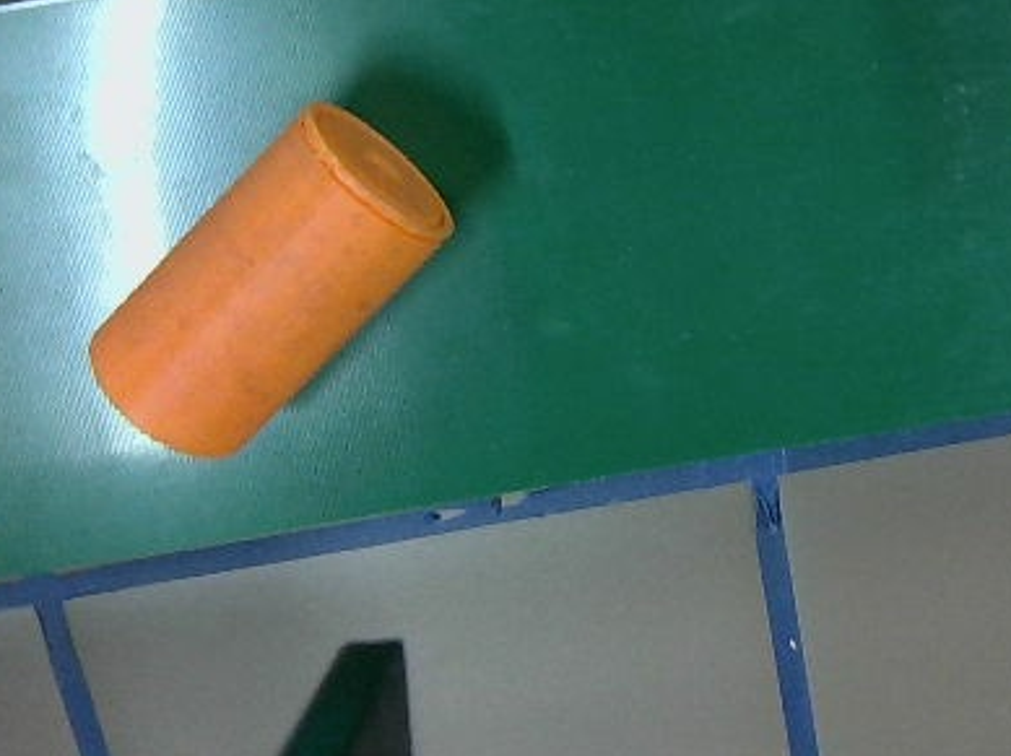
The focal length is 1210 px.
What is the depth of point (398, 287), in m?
0.299
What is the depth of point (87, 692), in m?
0.411
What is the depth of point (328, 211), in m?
0.278
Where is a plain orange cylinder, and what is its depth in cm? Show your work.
Pixel: (336, 219)
Edge pixels: (136, 424), (398, 150)
Apparent size = √((398 - 136)² + (424 - 150)²) = 379 px
Physical size ≈ 9.0 cm
Distance = focal length · physical size / apparent size = 1210 · 9.0 / 379 = 28.7 cm
